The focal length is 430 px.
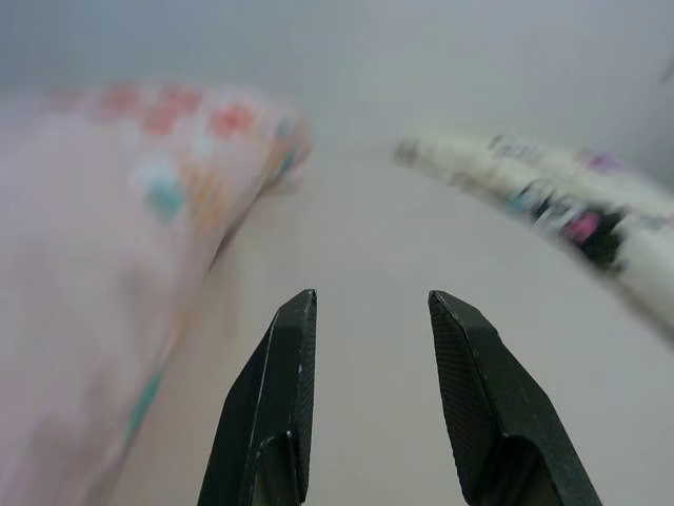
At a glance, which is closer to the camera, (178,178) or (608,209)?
(178,178)

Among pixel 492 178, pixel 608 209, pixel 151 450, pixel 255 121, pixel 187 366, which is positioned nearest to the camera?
pixel 151 450

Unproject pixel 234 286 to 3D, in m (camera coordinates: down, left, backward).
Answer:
(0.033, 0.085, -0.362)

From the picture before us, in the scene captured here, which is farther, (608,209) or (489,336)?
(608,209)

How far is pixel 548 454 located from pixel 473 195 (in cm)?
76.5

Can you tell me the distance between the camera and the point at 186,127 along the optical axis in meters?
0.36

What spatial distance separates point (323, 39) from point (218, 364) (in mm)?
753

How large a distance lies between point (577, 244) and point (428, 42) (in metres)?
0.54

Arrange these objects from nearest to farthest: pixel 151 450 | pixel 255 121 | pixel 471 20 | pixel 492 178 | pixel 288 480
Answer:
pixel 288 480 → pixel 151 450 → pixel 255 121 → pixel 492 178 → pixel 471 20

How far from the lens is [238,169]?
0.40 meters

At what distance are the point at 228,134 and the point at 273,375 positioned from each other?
14.50 inches

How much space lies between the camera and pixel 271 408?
0.07 metres

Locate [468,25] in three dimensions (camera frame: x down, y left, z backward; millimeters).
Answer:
(-465, -281, -899)

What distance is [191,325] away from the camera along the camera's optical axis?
315mm

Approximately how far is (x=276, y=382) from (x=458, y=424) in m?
0.04

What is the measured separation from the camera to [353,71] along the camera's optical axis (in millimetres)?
892

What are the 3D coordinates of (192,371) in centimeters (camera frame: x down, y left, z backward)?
(8.1, 9.2, -27.7)

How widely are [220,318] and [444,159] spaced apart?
665mm

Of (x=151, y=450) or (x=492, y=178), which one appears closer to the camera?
(x=151, y=450)

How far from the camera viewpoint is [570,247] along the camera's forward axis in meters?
0.62

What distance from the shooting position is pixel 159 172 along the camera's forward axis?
11.36 inches

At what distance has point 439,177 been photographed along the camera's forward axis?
84.5 cm

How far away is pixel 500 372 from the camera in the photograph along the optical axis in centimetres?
7.7
